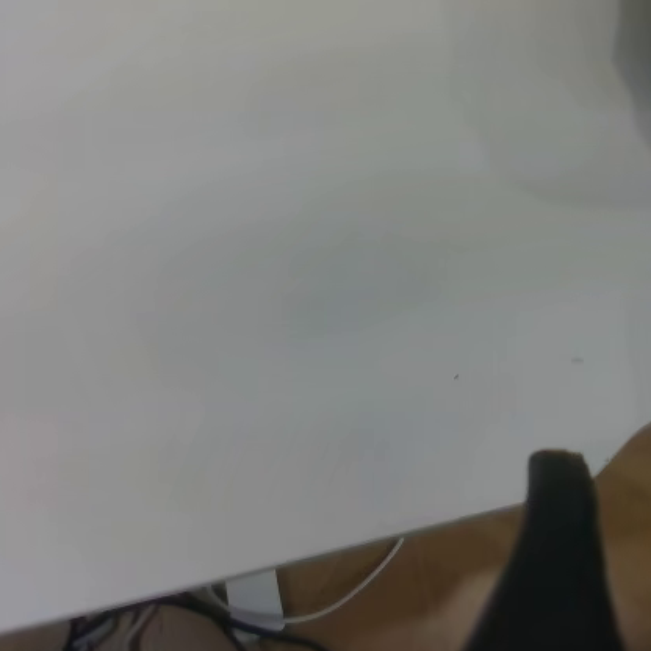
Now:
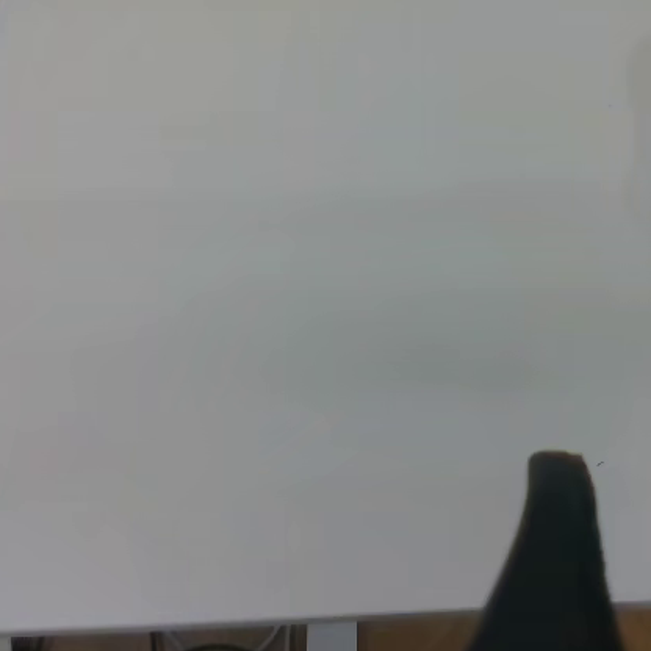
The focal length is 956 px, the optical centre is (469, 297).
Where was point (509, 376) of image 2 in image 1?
[359, 304]
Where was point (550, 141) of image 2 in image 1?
[362, 45]
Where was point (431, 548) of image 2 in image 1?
[307, 493]
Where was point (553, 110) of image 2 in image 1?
[360, 10]
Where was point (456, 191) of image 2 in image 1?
[271, 115]
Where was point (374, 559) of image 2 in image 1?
[250, 516]
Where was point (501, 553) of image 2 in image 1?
[379, 484]
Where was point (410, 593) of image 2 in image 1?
[293, 543]
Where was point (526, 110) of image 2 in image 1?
[332, 14]
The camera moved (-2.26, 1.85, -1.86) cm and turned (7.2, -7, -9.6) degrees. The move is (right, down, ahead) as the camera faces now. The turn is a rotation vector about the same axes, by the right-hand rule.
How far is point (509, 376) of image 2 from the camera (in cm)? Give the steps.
In image 1: (359, 304)
Lens distortion: small
Corrected for the turn = (359, 304) rotated by (-7.2, 7, 9.6) degrees = (466, 415)
Shift in x = 466 - 509 = -43 px
Pixels from centre = 466 - 469 = -3 px
Depth = (focal length * move right - pixels from centre * move ahead) / shift = (956 * (-2.26) - (-3) * (-1.86)) / (-43) = (-2160.56 - 5.58) / (-43) = -2166.14 / (-43) = 50.4 cm
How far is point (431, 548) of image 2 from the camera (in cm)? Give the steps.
In image 1: (307, 493)
Lens distortion: small
Corrected for the turn = (307, 493) rotated by (-7.2, 7, 9.6) degrees = (381, 597)
Shift in x = 381 - 431 = -50 px
Pixels from centre = 381 - 469 = -88 px
Depth = (focal length * move right - pixels from centre * move ahead) / shift = (956 * (-2.26) - (-88) * (-1.86)) / (-50) = (-2160.56 - 163.68) / (-50) = -2324.24 / (-50) = 46.5 cm
